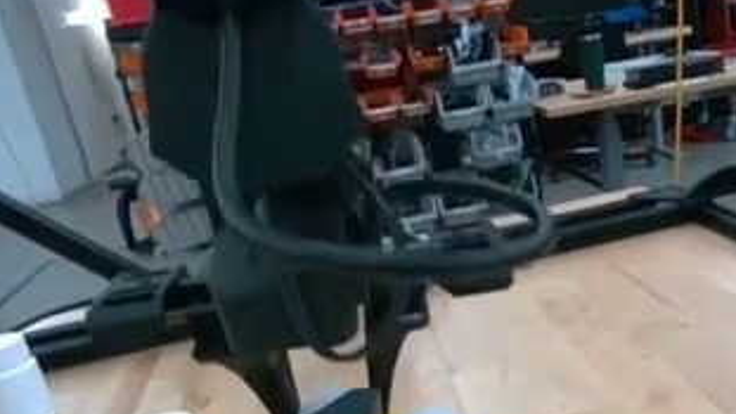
In this image, which is closer: point (176, 280) or point (394, 15)? -> Point (176, 280)
What is the distance between the camera and point (384, 53), in metres? -> 2.07 m
Straight-line distance, point (491, 29) to point (384, 53), in metres? -> 0.29 m
Please tell me the depth of point (76, 10) as seen from the camera. [metres] -> 4.77 m
What distance is there between point (356, 173) and point (235, 133), in metres? -> 0.04 m
